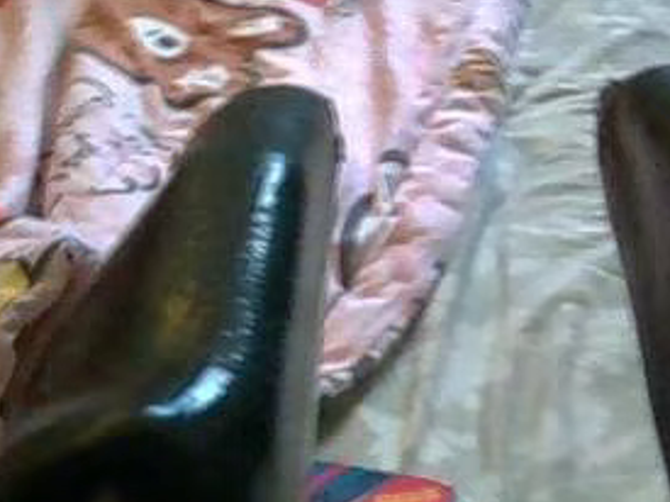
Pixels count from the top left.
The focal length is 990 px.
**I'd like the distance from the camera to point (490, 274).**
Roughly 24.5in.

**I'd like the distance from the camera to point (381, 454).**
Roughly 19.8in.

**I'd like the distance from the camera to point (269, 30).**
Roughly 33.6in.

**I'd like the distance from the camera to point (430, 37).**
Roughly 33.0in.

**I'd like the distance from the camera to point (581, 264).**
Roughly 24.8in.

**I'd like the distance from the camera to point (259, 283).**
Roughly 2.7in.

